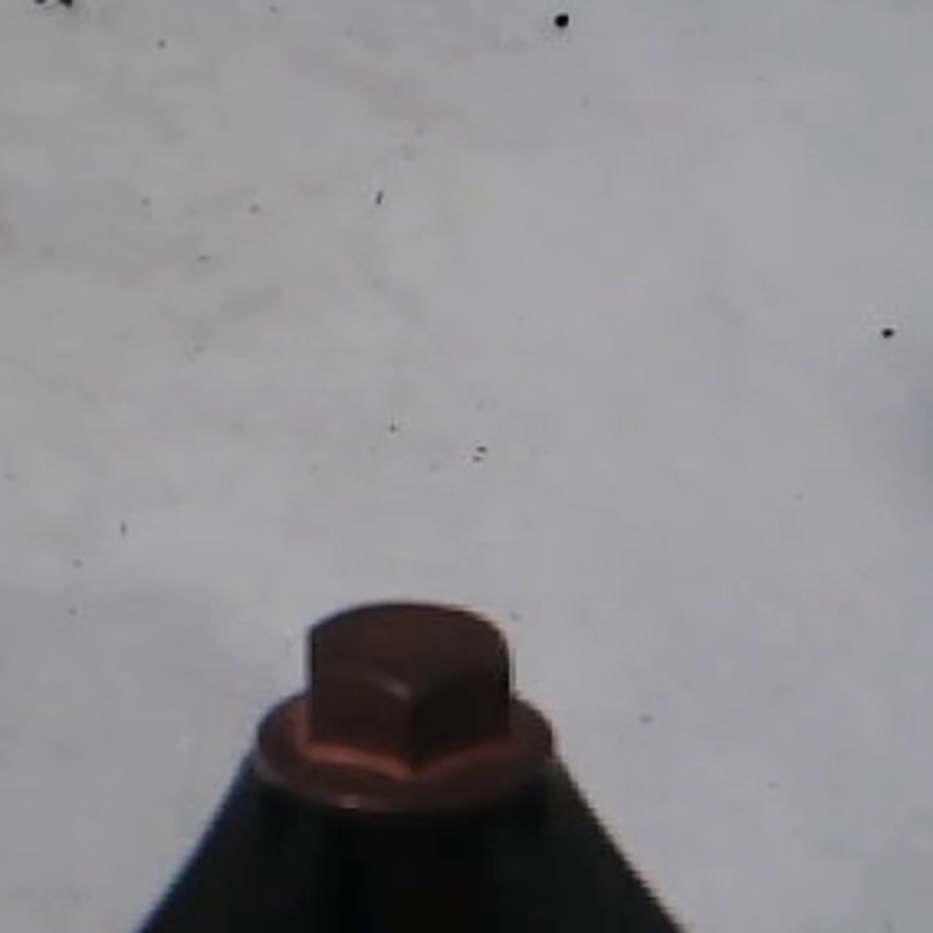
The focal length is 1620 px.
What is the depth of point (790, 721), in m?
0.26
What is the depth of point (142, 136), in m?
0.32
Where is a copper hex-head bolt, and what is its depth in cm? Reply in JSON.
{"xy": [409, 721], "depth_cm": 10.0}
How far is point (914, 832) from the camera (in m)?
0.25
